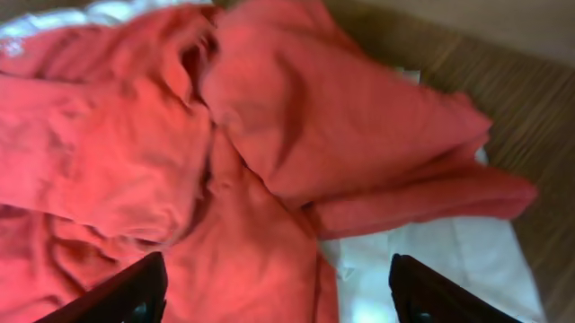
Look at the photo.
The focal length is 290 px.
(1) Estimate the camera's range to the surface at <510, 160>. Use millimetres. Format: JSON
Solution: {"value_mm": 143}
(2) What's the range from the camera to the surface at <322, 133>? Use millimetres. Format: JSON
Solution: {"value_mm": 123}
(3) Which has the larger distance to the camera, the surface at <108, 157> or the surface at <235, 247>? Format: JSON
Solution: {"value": "surface at <108, 157>"}
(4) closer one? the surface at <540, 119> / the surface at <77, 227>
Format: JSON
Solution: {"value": "surface at <540, 119>"}
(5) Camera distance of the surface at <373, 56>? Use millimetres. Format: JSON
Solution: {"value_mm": 189}
